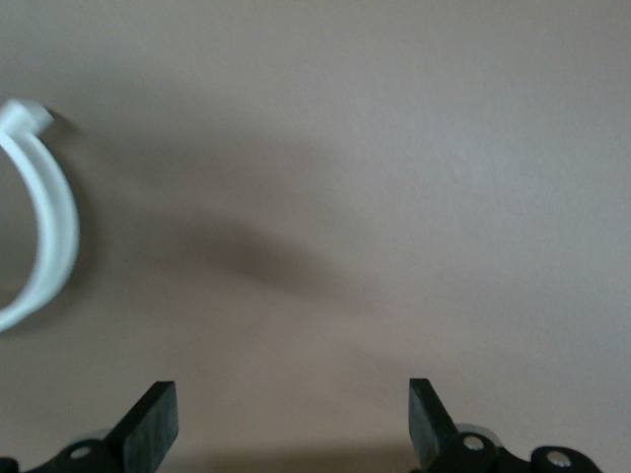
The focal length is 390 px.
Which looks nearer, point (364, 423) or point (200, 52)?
point (200, 52)

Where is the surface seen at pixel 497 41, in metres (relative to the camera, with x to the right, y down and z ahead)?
(0.114, -0.122, 0.243)

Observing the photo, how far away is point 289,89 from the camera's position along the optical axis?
0.811 feet

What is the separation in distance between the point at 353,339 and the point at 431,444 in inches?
6.78

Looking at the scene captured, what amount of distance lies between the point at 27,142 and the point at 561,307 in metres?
0.375

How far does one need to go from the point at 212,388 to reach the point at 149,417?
7.11 inches

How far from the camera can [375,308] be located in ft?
0.929

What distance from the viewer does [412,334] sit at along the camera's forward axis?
289mm

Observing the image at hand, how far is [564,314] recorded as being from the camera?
288 millimetres

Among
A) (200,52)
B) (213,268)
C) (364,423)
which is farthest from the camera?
(364,423)

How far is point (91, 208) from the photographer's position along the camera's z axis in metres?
0.262

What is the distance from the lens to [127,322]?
0.925 ft

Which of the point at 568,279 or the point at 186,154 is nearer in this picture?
the point at 186,154

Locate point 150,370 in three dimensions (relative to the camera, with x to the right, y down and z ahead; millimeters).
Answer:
(-123, 100, 291)

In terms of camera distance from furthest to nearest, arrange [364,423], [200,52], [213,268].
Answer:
[364,423] > [213,268] > [200,52]

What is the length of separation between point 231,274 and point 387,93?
0.520ft

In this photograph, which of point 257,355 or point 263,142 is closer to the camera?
point 263,142

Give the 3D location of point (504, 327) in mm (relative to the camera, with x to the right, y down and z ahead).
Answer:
(141, 68, 289)

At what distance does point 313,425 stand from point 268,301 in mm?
110

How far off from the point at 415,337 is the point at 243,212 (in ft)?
0.505

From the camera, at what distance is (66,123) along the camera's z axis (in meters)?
0.249

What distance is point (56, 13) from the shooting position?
23.5 cm

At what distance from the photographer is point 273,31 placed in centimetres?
23.9
